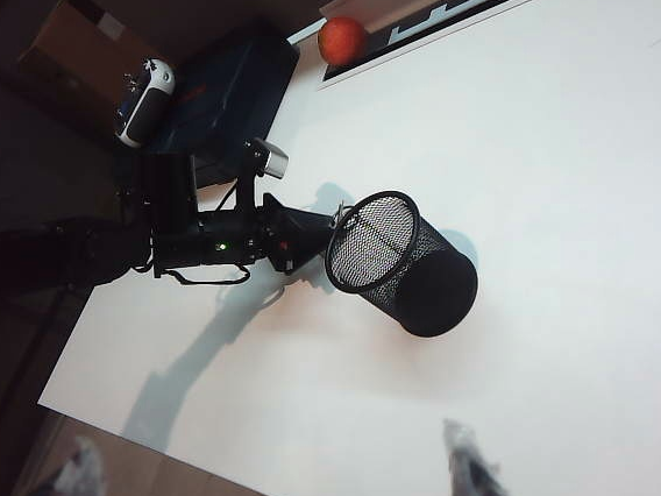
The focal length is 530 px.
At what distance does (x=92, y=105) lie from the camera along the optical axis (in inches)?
113.70

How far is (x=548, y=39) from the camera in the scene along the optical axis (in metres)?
0.531

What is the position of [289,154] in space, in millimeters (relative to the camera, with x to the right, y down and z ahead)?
(-61, -139, 781)

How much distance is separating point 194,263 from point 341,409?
203mm

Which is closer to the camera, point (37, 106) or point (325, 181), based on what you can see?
point (325, 181)

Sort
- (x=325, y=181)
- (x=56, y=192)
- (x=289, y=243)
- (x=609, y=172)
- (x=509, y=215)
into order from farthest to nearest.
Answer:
(x=56, y=192) > (x=325, y=181) > (x=289, y=243) > (x=509, y=215) > (x=609, y=172)

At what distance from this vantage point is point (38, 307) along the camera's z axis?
103.00 inches

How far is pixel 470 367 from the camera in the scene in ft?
1.358

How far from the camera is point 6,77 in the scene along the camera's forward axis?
274.3 centimetres

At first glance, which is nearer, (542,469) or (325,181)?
(542,469)

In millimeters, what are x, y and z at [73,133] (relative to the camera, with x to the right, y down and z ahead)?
(-1430, -639, 2949)

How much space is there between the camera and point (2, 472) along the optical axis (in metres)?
2.412

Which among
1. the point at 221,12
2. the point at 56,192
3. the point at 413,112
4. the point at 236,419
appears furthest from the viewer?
the point at 56,192

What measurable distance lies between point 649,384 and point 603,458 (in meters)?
0.053

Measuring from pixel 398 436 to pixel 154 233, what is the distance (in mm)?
289

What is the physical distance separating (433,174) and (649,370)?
11.08 inches

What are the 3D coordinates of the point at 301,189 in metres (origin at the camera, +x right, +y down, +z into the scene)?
(-0.038, -0.079, 0.709)

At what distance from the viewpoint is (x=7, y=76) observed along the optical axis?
2.747 meters

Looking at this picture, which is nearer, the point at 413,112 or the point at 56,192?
the point at 413,112

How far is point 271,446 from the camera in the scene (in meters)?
0.515

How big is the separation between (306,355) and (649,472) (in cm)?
31.7

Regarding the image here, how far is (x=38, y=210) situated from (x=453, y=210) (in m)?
2.803

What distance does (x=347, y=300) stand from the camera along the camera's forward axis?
543mm
